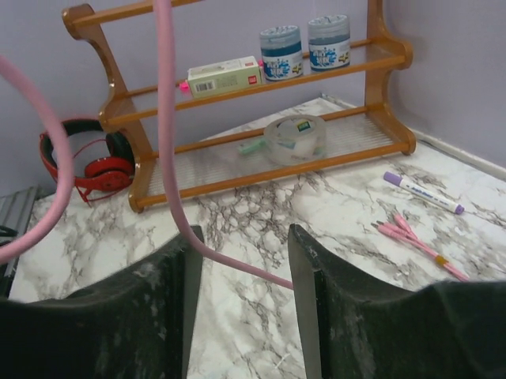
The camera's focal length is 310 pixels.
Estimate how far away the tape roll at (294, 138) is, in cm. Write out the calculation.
Physical size ≈ 10.5 cm
Edges: (265, 143), (325, 136)
Size in the image = √((325 - 265)² + (143 - 136)²) = 60 px
Distance = focal length · physical size / size in the image = 310 · 10.5 / 60 = 54.2 cm
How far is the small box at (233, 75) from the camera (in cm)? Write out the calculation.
Physical size ≈ 11.2 cm
Edges: (188, 84), (259, 70)
Size in the image = √((259 - 188)² + (84 - 70)²) = 72 px
Distance = focal length · physical size / size in the image = 310 · 11.2 / 72 = 48.2 cm
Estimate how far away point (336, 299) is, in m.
0.063
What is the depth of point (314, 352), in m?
0.082
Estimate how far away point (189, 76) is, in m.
0.483
